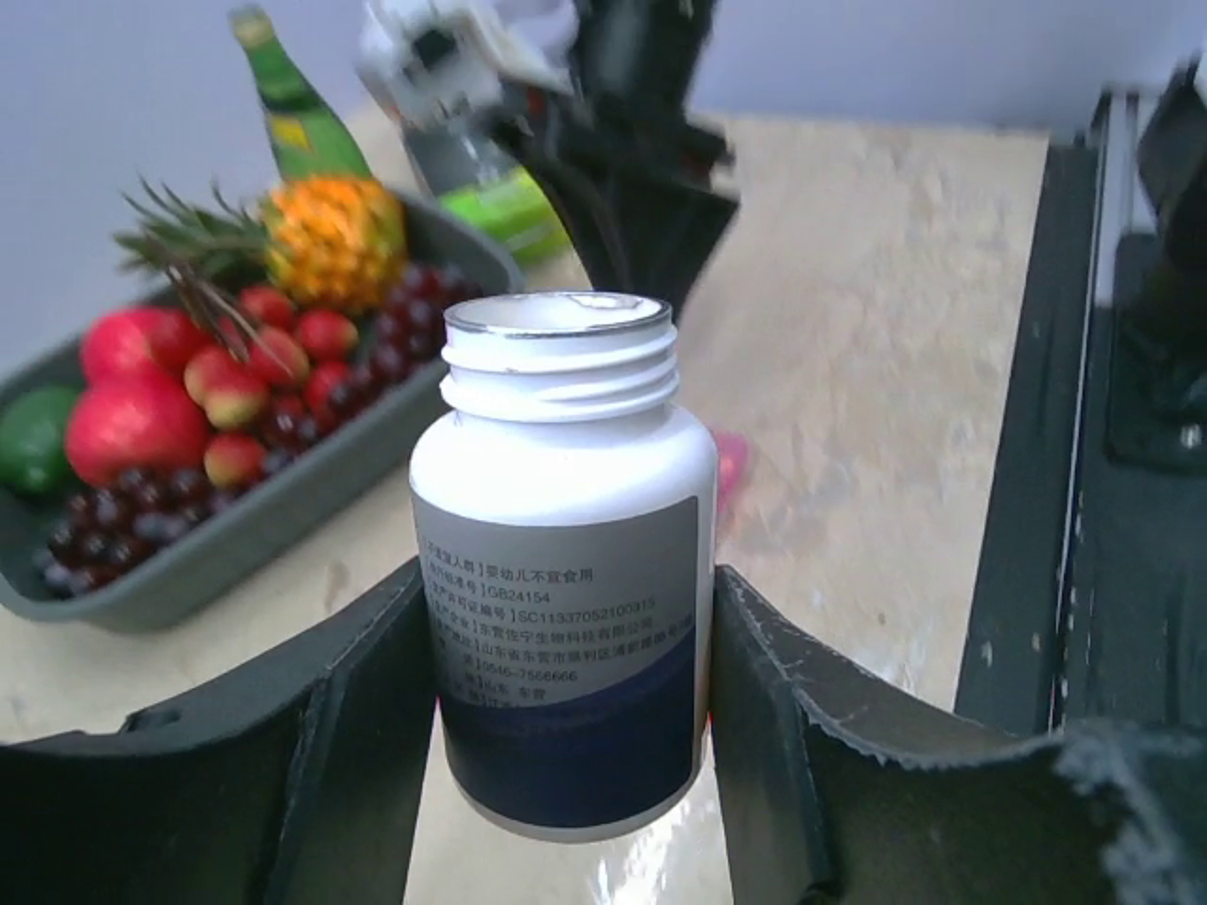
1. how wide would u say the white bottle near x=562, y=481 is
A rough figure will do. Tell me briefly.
5 centimetres
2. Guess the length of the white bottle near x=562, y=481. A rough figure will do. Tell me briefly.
close to 9 centimetres
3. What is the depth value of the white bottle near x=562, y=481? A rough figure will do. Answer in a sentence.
The depth is 10 centimetres.
